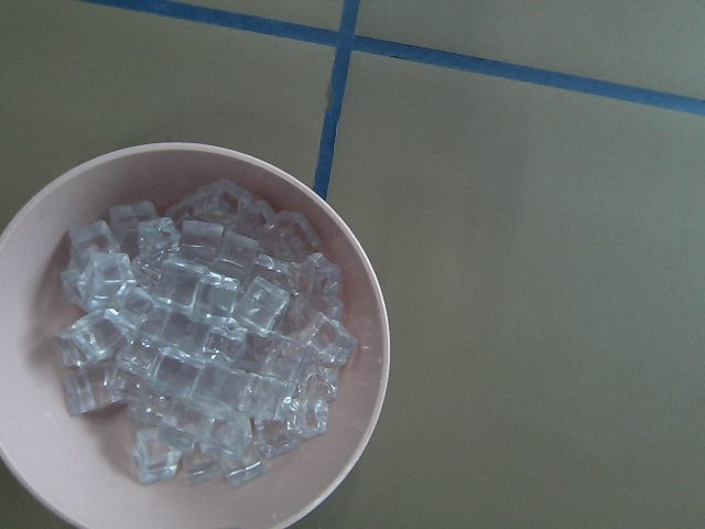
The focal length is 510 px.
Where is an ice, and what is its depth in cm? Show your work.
Pixel: (155, 457)
Edges: (150, 428), (163, 480)
Size in pixels = √((163 - 150)² + (480 - 428)²) = 54 px
Actual size ≈ 3.1 cm
Distance = focal length × actual size / size in pixels = 510 × 3.1 / 54 = 29.3 cm
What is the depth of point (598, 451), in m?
0.36
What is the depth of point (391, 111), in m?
0.34
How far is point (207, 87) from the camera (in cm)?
33.4
